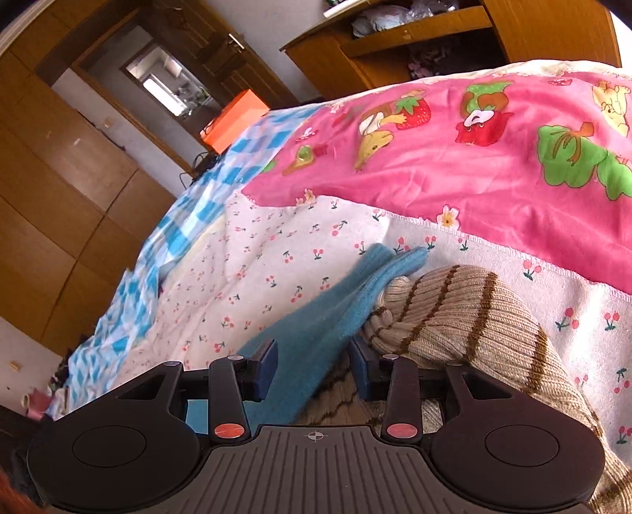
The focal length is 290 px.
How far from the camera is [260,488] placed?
40 millimetres

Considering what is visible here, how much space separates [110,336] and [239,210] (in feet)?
1.733

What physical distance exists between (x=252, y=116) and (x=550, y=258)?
95.6 cm

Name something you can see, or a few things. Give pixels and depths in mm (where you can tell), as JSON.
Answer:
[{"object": "pink cartoon quilt", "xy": [474, 158], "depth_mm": 213}, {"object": "striped knit", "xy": [466, 312], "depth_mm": 115}, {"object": "sleeve", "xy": [316, 328]}]

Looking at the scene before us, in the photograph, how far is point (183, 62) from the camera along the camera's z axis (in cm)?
213.9

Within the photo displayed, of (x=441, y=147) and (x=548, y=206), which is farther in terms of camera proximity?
(x=441, y=147)

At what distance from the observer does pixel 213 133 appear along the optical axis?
0.865m

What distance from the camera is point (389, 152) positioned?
280 millimetres

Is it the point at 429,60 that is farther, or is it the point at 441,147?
the point at 429,60

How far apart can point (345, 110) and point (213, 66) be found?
7.698 ft

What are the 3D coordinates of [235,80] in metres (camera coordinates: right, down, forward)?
(-0.698, -1.637, 2.059)

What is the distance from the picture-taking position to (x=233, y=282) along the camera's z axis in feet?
1.124

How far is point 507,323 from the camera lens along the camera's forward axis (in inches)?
4.14

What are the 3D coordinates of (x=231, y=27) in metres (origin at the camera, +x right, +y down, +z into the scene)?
(-0.624, -1.767, 1.518)

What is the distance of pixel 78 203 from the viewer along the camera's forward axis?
4.964 feet

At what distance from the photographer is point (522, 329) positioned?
0.328ft

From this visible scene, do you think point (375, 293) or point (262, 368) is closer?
point (262, 368)

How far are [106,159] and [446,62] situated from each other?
2.097 metres
